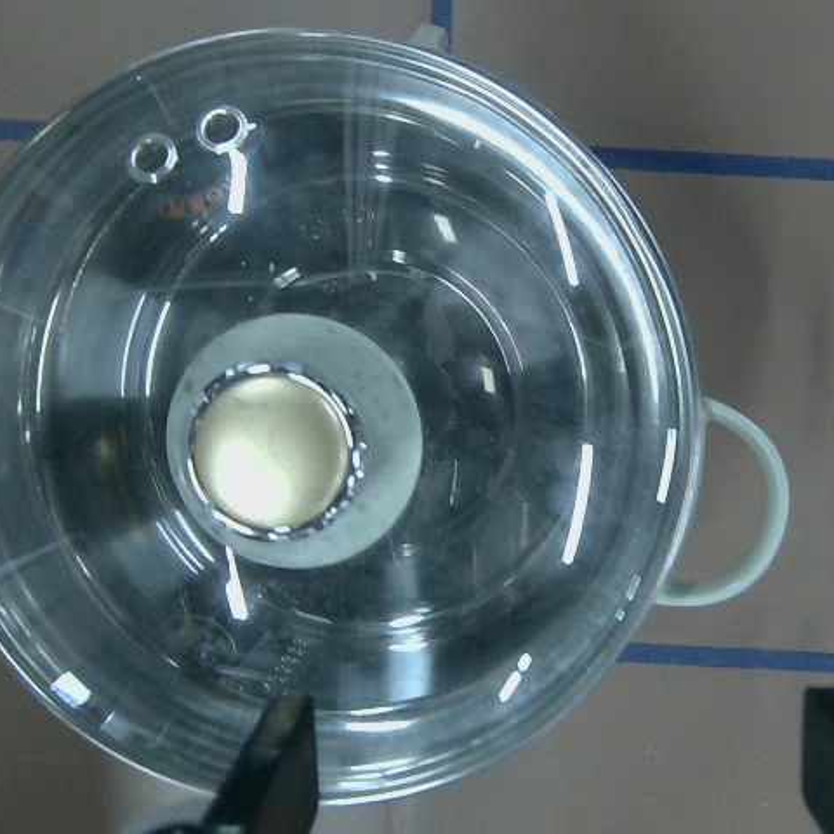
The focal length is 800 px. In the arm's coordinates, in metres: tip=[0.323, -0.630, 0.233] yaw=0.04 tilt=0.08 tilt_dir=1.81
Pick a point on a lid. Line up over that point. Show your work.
Lid: at (318, 407)
Going straight down, the gripper lands at: (529, 531)
Offset right in the image ≈ -0.055 m
Offset up in the image ≈ 0.062 m
Image right, in the arm's axes = (cos(yaw), sin(yaw)) = (cos(0.04), sin(0.04)) = (0.999, 0.040)
Image up, in the arm's axes = (-sin(yaw), cos(yaw)) = (-0.040, 0.999)
Move = offset right × image right + offset up × image up = -0.055 × (0.999, 0.040) + 0.062 × (-0.040, 0.999) = (-0.057, 0.060) m
Goal = tip + move = (0.323, -0.630) + (-0.057, 0.060) = (0.266, -0.570) m
Length of the move = √((-0.057)² + 0.060²) = 0.083 m
Lined up already (within 0.02 m)? 0.083 ≥ 0.02, so no
